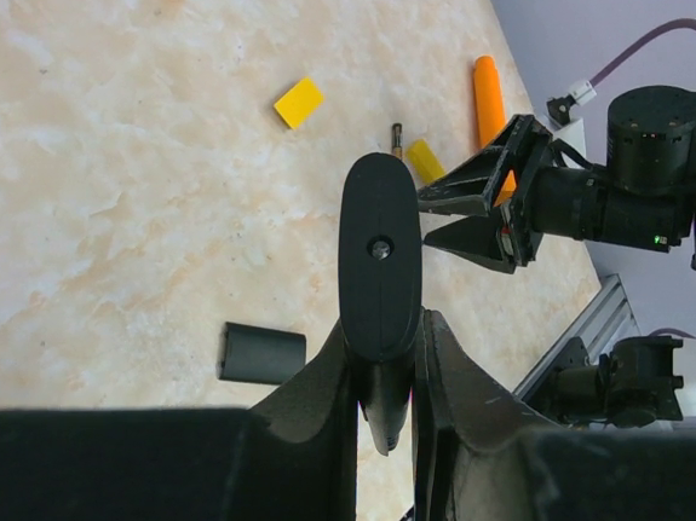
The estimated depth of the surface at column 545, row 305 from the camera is 66.4 cm.
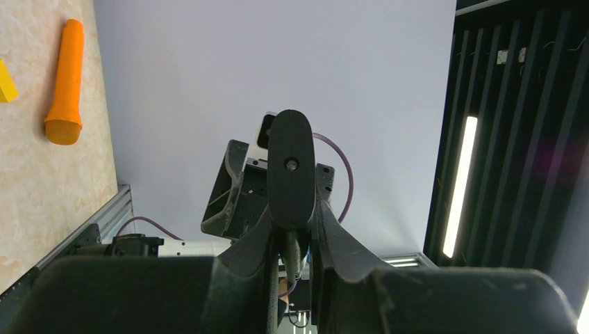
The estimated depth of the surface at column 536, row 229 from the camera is 175.1 cm.
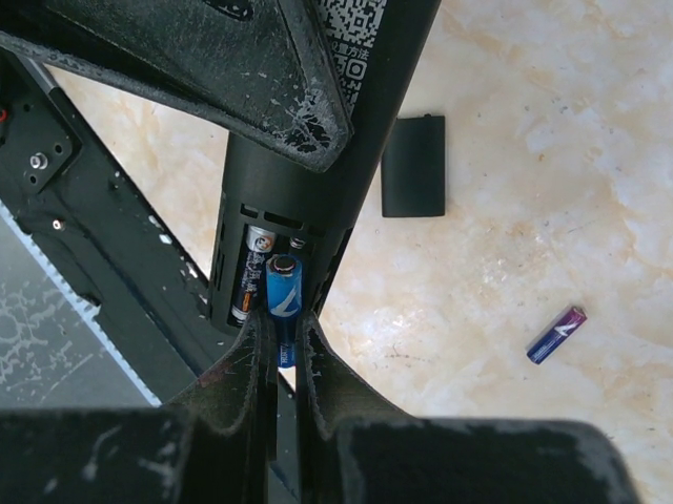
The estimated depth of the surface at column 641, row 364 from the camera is 30.2 cm.
